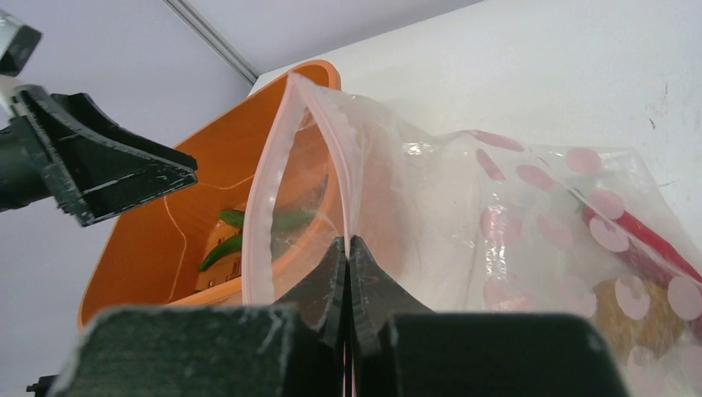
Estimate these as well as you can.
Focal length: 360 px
viewer distance to the pink zipper at (x=257, y=207) - 17.6 centimeters
estimated 3D distance, the red chili at (x=642, y=236) to the pink zipper at (x=257, y=207) - 30.2 centimeters
depth at the red chili at (x=642, y=236) - 28.3 centimeters
pixel (x=209, y=207)/pixel (x=615, y=265) closer to camera - pixel (x=615, y=265)
